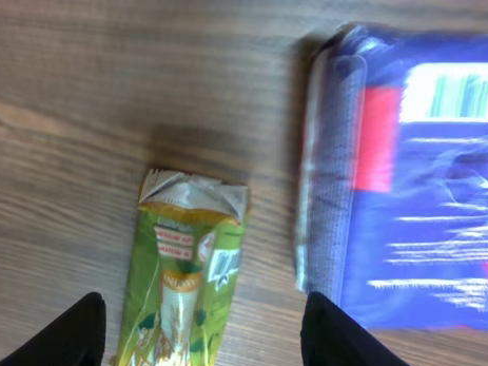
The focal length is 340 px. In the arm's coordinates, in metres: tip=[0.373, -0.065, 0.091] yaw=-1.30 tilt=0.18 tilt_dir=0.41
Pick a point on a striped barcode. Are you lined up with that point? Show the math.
Striped barcode: pixel (461, 93)
Where the gripper would land: (199, 237)
Gap right in the picture ≈ 0.088 m
Gap up in the picture ≈ 0.061 m
Picture right, in the arm's axes = (cos(yaw), sin(yaw)) = (cos(-1.30), sin(-1.30)) = (0.267, -0.964)
Picture up, in the arm's axes = (-sin(yaw), cos(yaw)) = (0.964, 0.267)
Move = gap right × picture right + gap up × picture up = 0.088 × (0.267, -0.964) + 0.061 × (0.964, 0.267) = (0.082, -0.069) m
Goal = tip + move = (0.373, -0.065) + (0.082, -0.069) = (0.455, -0.134) m
Length of the move = √(0.082² + (-0.069)²) = 0.107 m
Lined up (within 0.02 m)? 0.107 ≥ 0.02, so no
